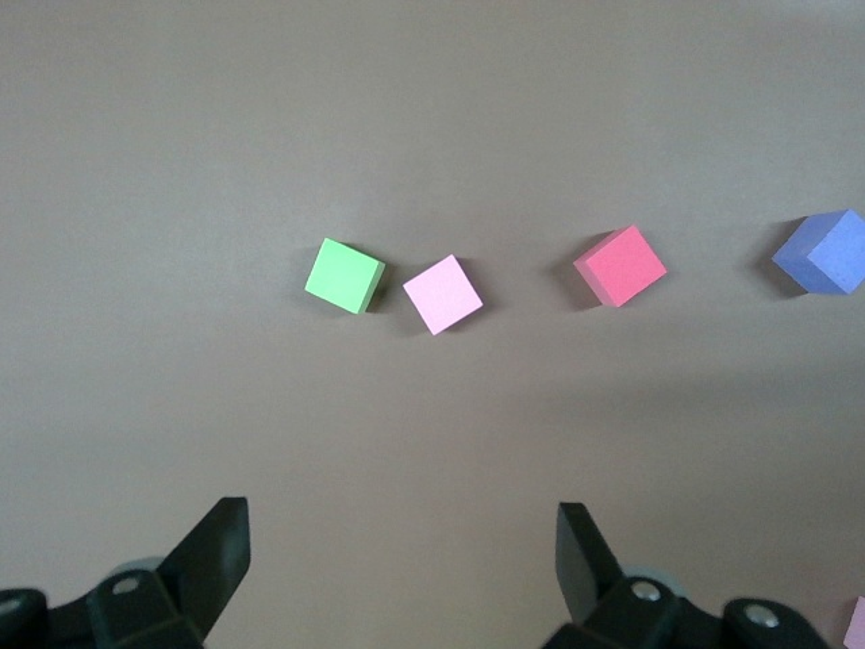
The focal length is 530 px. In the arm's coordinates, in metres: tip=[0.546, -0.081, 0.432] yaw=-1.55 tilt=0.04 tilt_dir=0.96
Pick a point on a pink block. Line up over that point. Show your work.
Pink block: at (443, 292)
Spot straight below the gripper: (441, 360)
Error right in the picture ≈ 0.006 m
Error up in the picture ≈ 0.077 m
Picture right, in the arm's axes = (cos(yaw), sin(yaw)) = (cos(-1.55), sin(-1.55)) = (0.021, -1.000)
Picture up, in the arm's axes = (-sin(yaw), cos(yaw)) = (1.000, 0.021)
Move = error right * picture right + error up * picture up = 0.006 * (0.021, -1.000) + 0.077 * (1.000, 0.021) = (0.077, -0.004) m
Target = tip + move = (0.546, -0.081) + (0.077, -0.004) = (0.623, -0.085) m
Length of the move = sqrt(0.077^2 + (-0.004)^2) = 0.077 m
Already lined up (within 0.02 m)? 0.077 >= 0.02, so no
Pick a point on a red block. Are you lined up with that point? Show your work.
Red block: at (622, 268)
Spot straight below the gripper: (441, 360)
Error right in the picture ≈ 0.186 m
Error up in the picture ≈ 0.098 m
Picture right, in the arm's axes = (cos(yaw), sin(yaw)) = (cos(-1.55), sin(-1.55)) = (0.021, -1.000)
Picture up, in the arm's axes = (-sin(yaw), cos(yaw)) = (1.000, 0.021)
Move = error right * picture right + error up * picture up = 0.186 * (0.021, -1.000) + 0.098 * (1.000, 0.021) = (0.102, -0.184) m
Target = tip + move = (0.546, -0.081) + (0.102, -0.184) = (0.648, -0.265) m
Length of the move = sqrt(0.102^2 + (-0.184)^2) = 0.210 m
Lined up (within 0.02 m)? 0.210 >= 0.02, so no
